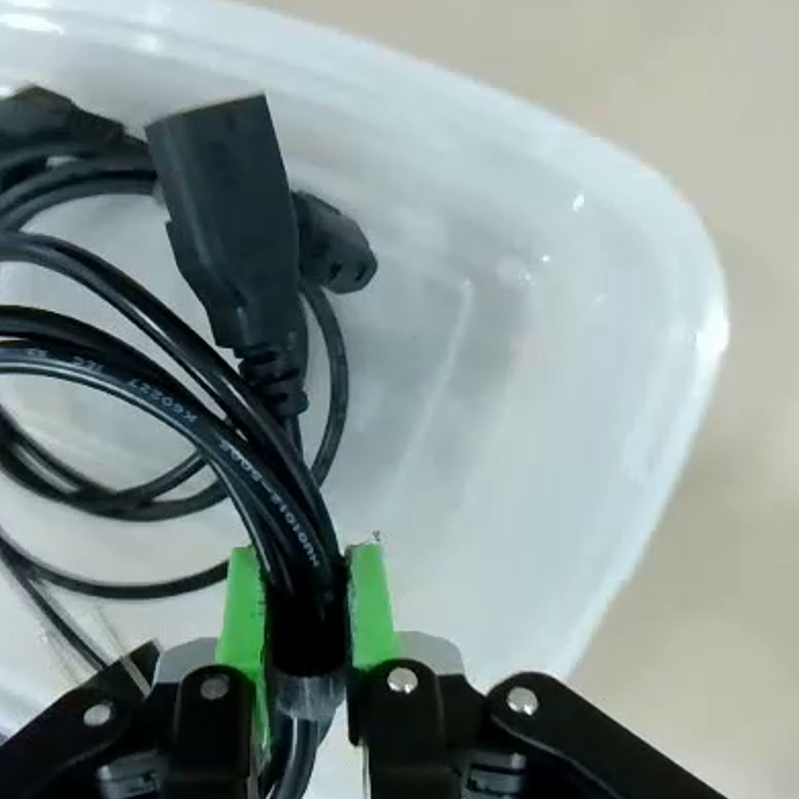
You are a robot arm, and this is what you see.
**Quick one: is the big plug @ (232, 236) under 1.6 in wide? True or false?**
True

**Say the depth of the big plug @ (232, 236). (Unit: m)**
About 0.123 m from the camera.

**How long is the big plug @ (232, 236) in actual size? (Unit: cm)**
Roughly 5.9 cm.

